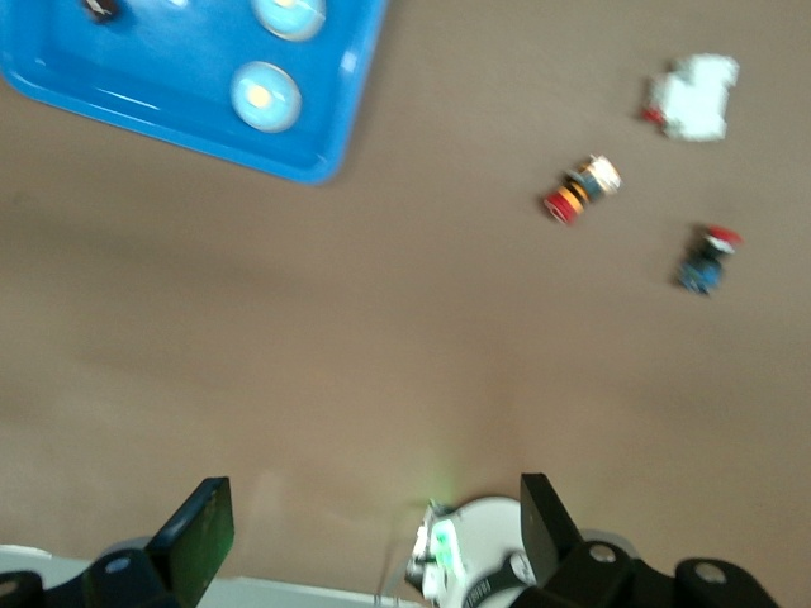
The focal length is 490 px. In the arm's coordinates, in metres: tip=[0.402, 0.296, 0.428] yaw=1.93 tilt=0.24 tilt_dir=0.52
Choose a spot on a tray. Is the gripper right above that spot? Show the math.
Tray: at (341, 143)
Where the gripper would land: (379, 229)
Offset right in the picture ≈ -0.036 m
Offset up in the picture ≈ 0.097 m
Picture right, in the arm's axes = (cos(yaw), sin(yaw)) = (cos(1.93), sin(1.93)) = (-0.352, 0.936)
Picture up, in the arm's axes = (-sin(yaw), cos(yaw)) = (-0.936, -0.352)
Move = offset right × picture right + offset up × picture up = -0.036 × (-0.352, 0.936) + 0.097 × (-0.936, -0.352) = (-0.078, -0.068) m
Goal = tip + move = (0.402, 0.296) + (-0.078, -0.068) = (0.324, 0.228) m
Length of the move = √((-0.078)² + (-0.068)²) = 0.103 m
Lined up (within 0.02 m)? 0.103 ≥ 0.02, so no
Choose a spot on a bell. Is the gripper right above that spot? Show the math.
Bell: at (265, 98)
Where the gripper would land: (379, 229)
Offset right in the picture ≈ -0.105 m
Offset up in the picture ≈ 0.141 m
Picture right, in the arm's axes = (cos(yaw), sin(yaw)) = (cos(1.93), sin(1.93)) = (-0.352, 0.936)
Picture up, in the arm's axes = (-sin(yaw), cos(yaw)) = (-0.936, -0.352)
Move = offset right × picture right + offset up × picture up = -0.105 × (-0.352, 0.936) + 0.141 × (-0.936, -0.352) = (-0.095, -0.148) m
Goal = tip + move = (0.402, 0.296) + (-0.095, -0.148) = (0.307, 0.148) m
Length of the move = √((-0.095)² + (-0.148)²) = 0.176 m
Lined up (within 0.02 m)? 0.176 ≥ 0.02, so no
